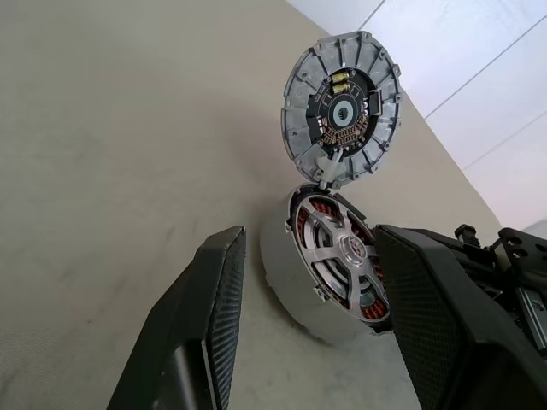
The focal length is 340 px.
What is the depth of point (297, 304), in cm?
16.1
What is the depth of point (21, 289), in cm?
10.6
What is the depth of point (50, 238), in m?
0.12
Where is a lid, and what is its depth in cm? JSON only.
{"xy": [340, 113], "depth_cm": 20.4}
